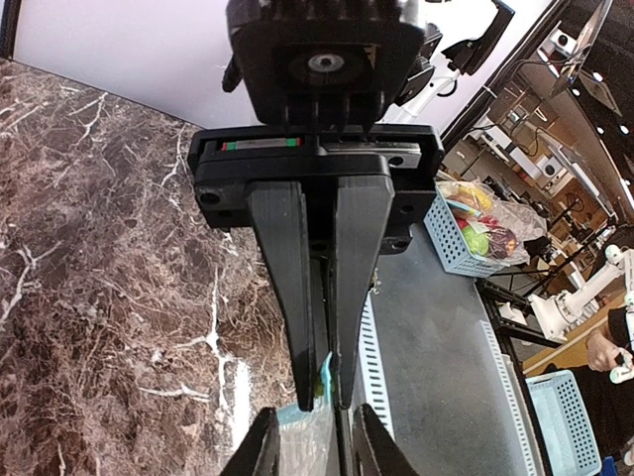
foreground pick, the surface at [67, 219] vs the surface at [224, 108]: the surface at [67, 219]
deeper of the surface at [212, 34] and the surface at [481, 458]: the surface at [212, 34]
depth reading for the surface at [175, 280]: 372 mm
